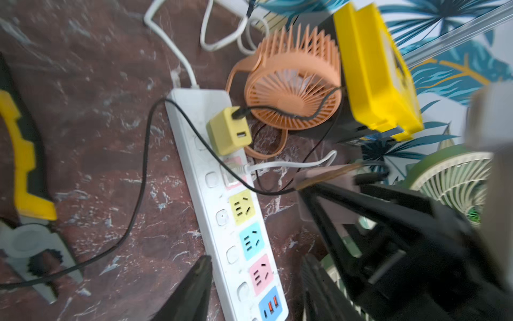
Should the end effector go left or right so it's aligned with the pale pink block @ (337,201)? Use a full sentence.

Measured against the claw, the pale pink block @ (337,201) lies right.

How far forward until the jaws are level with the pale pink block @ (337,201), in centimetres? Use a full sentence.

Moving straight along its axis, the tool tip reaches the level of the pale pink block @ (337,201) after 4.0 cm.

